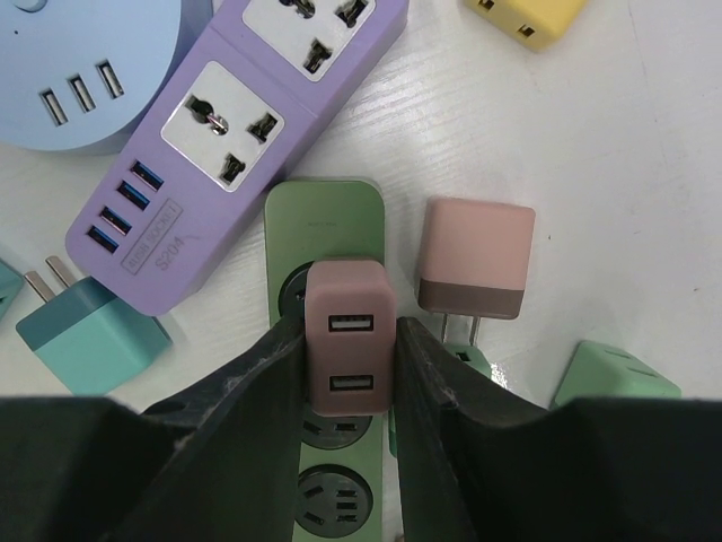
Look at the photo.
**Between the surface at column 618, row 103 and the surface at column 628, row 343, how far is it? A rough figure will do. Answer in a sentence.**
The distance separating the surface at column 628, row 343 and the surface at column 618, row 103 is roughly 11 centimetres.

**Please verify whether the lens is less than 10 centimetres from the surface at column 125, row 131.**
no

**The surface at column 393, row 398 or the surface at column 581, row 97: which one is nearer the camera? Answer in a sentence.**
Comparing the surface at column 393, row 398 and the surface at column 581, row 97, the smaller distance from the camera belongs to the surface at column 393, row 398.

**Please tell me the depth of the surface at column 605, row 233 as seen from the camera. A rough figure will do. Answer in a sentence.**
In camera coordinates, the surface at column 605, row 233 has a depth of 19 centimetres.

